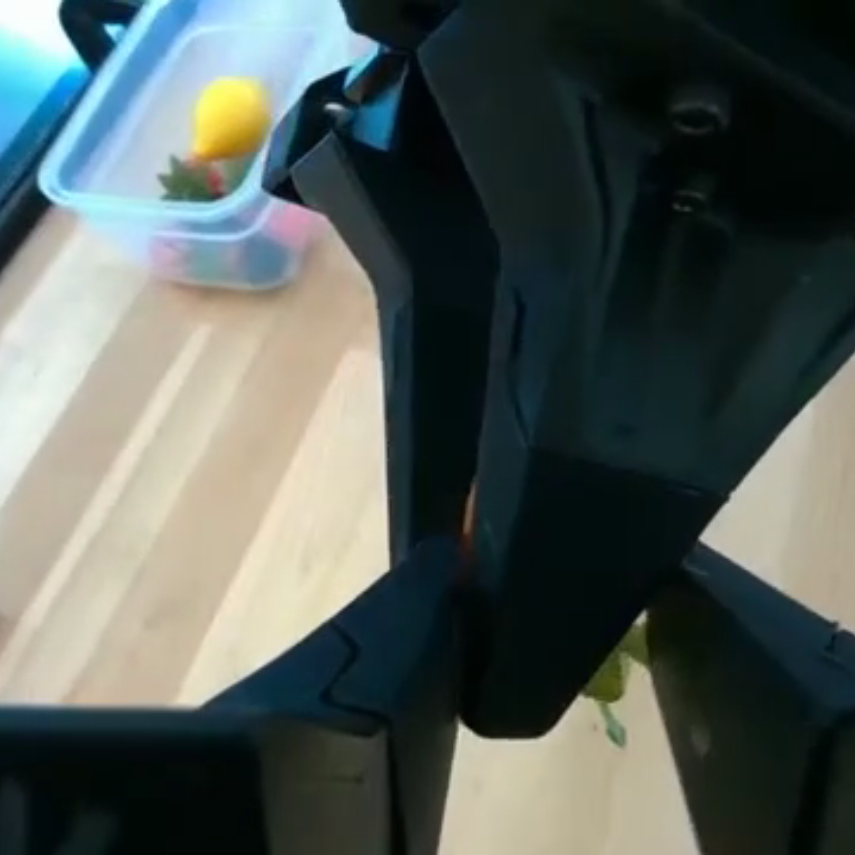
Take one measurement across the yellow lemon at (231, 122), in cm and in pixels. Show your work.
Physical span ≈ 4.6 cm
Edges: (231, 79), (231, 155)
Apparent span = 155 - 79 = 76 px
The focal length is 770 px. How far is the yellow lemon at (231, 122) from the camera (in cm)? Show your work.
Depth = focal length × physical span / apparent span = 770 × 4.6 / 76 = 46.6 cm
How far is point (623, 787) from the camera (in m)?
0.294
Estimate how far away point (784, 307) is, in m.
0.078
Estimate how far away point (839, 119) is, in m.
0.067
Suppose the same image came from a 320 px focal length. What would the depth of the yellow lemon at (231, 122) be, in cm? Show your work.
Depth = focal length × physical span / apparent span = 320 × 4.6 / 76 = 19.4 cm
